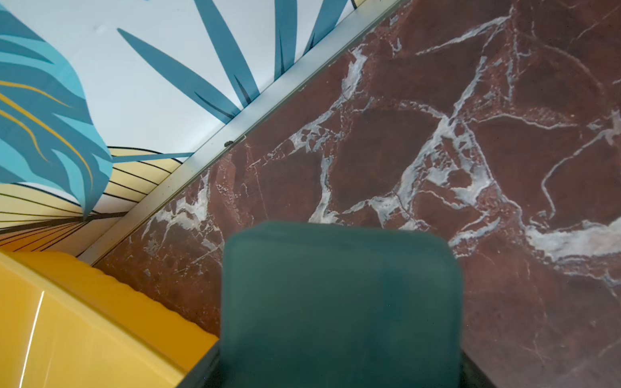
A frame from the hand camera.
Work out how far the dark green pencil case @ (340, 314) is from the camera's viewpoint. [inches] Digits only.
2.7
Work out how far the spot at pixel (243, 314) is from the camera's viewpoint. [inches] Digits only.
3.0
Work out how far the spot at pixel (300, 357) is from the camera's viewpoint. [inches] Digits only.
2.8
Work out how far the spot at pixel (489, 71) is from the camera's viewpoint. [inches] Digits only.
6.8
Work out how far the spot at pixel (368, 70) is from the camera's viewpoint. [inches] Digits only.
8.2
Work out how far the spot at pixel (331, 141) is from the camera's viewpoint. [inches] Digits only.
8.4
